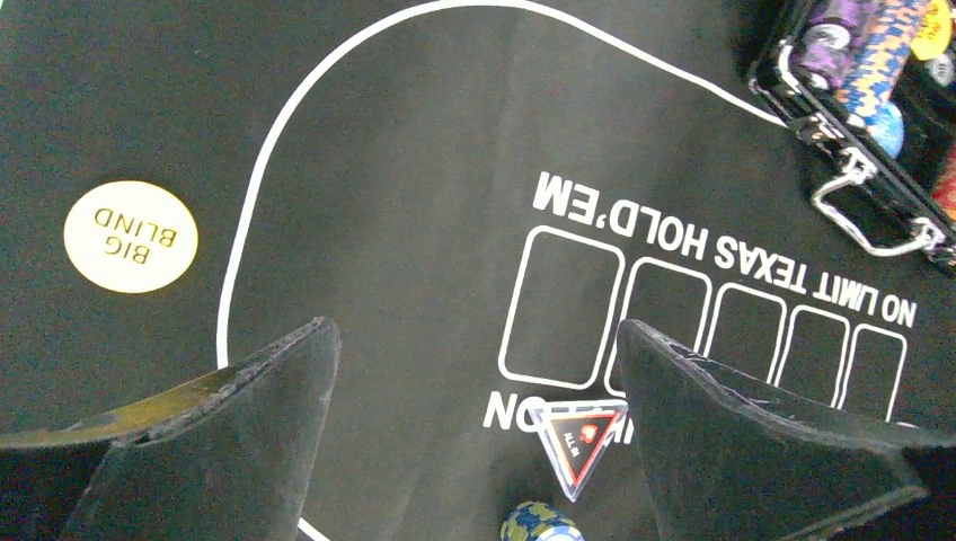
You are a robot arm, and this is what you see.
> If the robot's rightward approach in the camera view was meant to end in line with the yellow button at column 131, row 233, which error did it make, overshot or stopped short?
Overshot.
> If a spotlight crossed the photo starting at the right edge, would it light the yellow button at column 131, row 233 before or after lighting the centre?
After.
